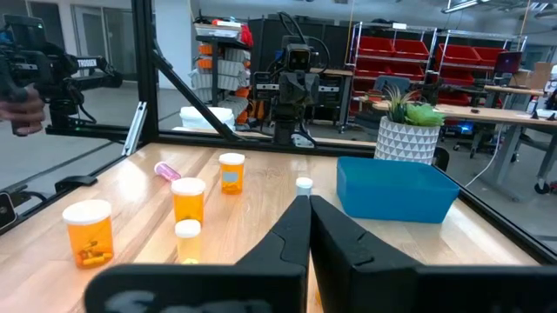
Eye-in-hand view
Along the approach axis only, how far from the fingertips to the white cap at (85, 212)?
(A) 0.289 metres
(B) 0.860 metres
(C) 0.168 metres
(D) 0.499 metres
Answer: C
How far in front of the end effector tip, along its axis, is the blue bin at (397, 190)?
(A) 0.301 metres
(B) 0.153 metres
Answer: A
Relative to the hand, does the white cap at (85, 212) fall on the left or right?
(A) right
(B) left
Answer: B
Is the blue bin at (397, 190) on the left or right of the gripper as seen in the photo?
(A) right
(B) left
Answer: A
Where does the white cap at (85, 212) lie vertically with respect to the gripper's line of approach, according to the wrist camera?
(A) down: 0.107 metres
(B) up: 0.107 metres
Answer: A
